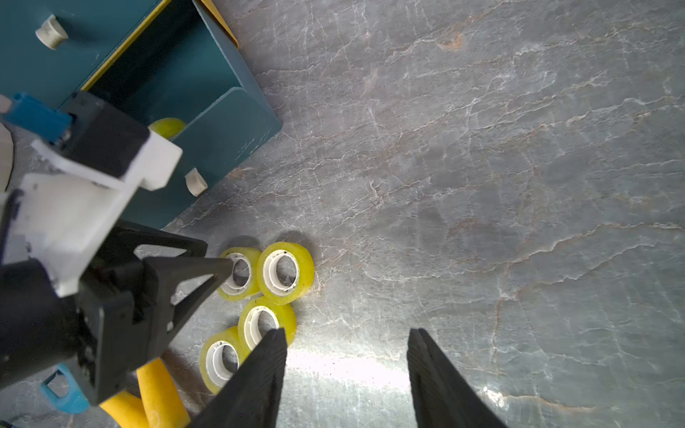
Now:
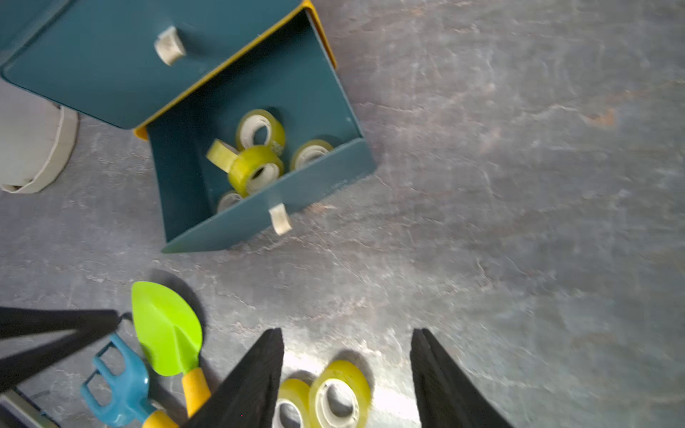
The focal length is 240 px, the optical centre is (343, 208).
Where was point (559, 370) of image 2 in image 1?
[441, 258]
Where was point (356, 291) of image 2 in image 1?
[277, 236]
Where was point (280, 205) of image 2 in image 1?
[194, 170]
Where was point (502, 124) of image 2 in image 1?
[379, 65]
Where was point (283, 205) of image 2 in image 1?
[196, 169]
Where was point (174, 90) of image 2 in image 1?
[76, 79]
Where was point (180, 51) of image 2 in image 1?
[60, 35]
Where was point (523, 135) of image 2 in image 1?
[395, 70]
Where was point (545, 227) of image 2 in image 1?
[419, 143]
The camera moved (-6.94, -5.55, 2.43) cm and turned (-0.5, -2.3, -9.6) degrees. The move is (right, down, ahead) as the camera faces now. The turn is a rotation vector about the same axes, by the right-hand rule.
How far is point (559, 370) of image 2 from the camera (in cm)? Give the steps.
Same point in image 1: (441, 258)
Lens distortion: small, but non-square pixels can throw off triangulation
Depth ≈ 16.4 cm
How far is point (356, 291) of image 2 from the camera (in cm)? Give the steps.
Same point in image 1: (277, 236)
Lens distortion: small
Without the rotation = (277, 236) rotated by (0.5, 2.3, 9.6) degrees = (284, 223)
Disparity in x = 284 - 356 = -72 px
Pixels from centre = 284 - 343 = -59 px
Depth = (focal length × move right - pixels from centre × move ahead) / disparity = (240 × (-6.94) - (-59) × 2.43) / (-72) = (-1665.6 - (-143.37)) / (-72) = -1522.23 / (-72) = 21.1 cm
